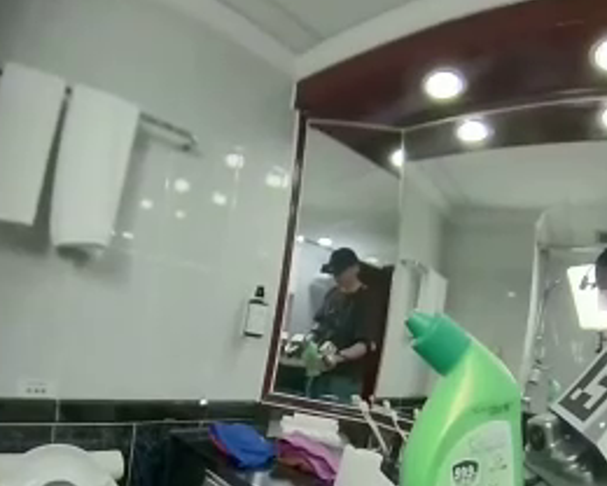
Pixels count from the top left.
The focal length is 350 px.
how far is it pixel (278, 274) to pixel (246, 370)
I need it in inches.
About 13.7 in.
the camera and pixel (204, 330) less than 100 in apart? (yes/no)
yes
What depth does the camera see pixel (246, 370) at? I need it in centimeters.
I'd estimate 109.9 cm.
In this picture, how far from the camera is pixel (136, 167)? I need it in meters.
It's 0.893 m away.
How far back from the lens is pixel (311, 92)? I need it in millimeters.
1362 mm, roughly.
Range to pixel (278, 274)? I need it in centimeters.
Roughly 124.7 cm.
